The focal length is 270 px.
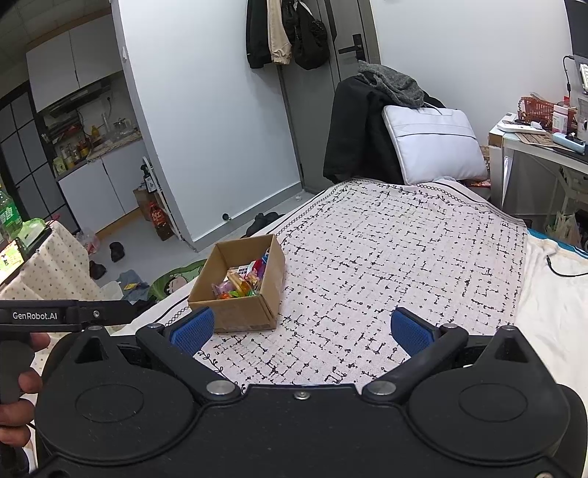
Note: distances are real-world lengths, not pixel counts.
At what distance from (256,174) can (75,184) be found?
171.6 cm

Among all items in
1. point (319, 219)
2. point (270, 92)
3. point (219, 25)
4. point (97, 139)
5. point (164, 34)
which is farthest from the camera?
point (97, 139)

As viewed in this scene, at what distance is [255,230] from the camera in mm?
1552

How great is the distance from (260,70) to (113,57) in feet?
5.515

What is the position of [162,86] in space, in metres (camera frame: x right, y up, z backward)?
(-0.732, 0.813, -1.125)

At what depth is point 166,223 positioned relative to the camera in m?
1.745

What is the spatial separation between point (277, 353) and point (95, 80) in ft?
9.144

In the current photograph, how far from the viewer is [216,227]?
1644mm

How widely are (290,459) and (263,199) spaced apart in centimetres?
183.3

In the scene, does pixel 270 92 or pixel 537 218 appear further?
pixel 270 92

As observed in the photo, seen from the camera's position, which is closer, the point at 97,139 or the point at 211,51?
the point at 211,51

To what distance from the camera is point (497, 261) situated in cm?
47.0

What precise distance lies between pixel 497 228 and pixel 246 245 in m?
0.610

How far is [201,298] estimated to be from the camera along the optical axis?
51.0 centimetres

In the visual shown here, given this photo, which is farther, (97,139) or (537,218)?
(97,139)

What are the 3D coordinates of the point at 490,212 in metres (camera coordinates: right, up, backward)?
(0.497, 0.079, -0.602)

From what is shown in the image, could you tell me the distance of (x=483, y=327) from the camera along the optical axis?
37.2cm

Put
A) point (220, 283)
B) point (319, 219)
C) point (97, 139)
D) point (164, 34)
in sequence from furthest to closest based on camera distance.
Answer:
point (97, 139), point (164, 34), point (319, 219), point (220, 283)

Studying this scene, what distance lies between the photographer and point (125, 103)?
7.027 feet

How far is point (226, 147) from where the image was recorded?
59.59 inches

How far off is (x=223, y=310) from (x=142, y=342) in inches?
16.08

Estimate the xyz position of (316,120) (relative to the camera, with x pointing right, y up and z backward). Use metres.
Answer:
(0.080, 0.743, -1.561)

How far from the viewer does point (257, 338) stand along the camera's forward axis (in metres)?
0.486
